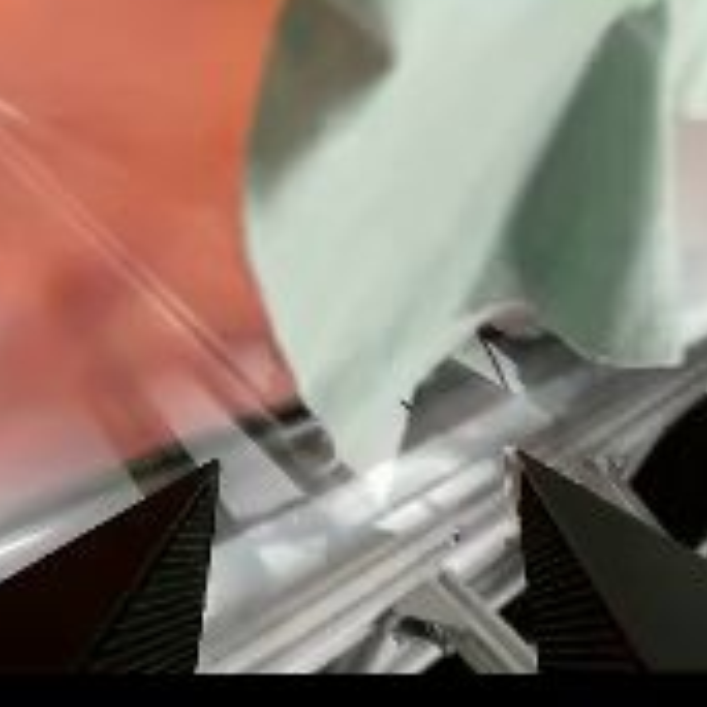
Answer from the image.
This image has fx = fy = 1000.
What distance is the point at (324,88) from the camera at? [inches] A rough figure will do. ~9 inches
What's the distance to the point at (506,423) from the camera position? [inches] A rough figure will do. ~19 inches
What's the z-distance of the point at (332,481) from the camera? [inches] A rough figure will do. ~15 inches
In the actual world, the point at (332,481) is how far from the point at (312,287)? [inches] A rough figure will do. ~6 inches
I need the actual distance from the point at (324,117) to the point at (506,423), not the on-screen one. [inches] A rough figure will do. ~12 inches
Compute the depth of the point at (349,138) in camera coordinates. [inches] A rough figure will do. ~9 inches
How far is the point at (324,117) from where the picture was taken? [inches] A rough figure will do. ~9 inches
